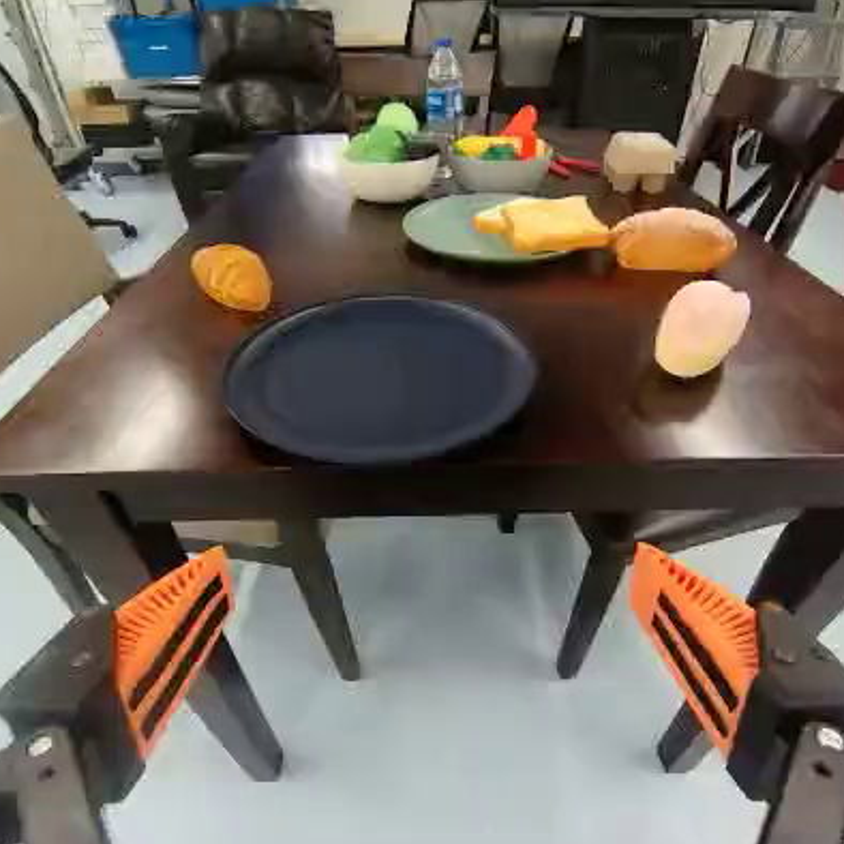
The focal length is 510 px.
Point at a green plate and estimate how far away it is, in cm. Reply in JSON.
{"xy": [446, 230], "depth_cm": 68.8}
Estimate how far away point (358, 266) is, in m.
0.617
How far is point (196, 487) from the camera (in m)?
0.361
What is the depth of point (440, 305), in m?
0.499
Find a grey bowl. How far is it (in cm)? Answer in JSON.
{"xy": [502, 174], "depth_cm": 76.5}
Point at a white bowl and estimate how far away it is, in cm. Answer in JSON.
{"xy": [388, 183], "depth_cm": 76.5}
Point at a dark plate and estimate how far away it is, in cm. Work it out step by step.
Position in the image: (380, 378)
Endpoints: (225, 381), (536, 381)
Size in the image = 536 - 225 = 311 px
Physical size ≈ 24.0 cm
Depth = focal length * physical size / size in the image = 510 * 24.0 / 311 = 39.4 cm
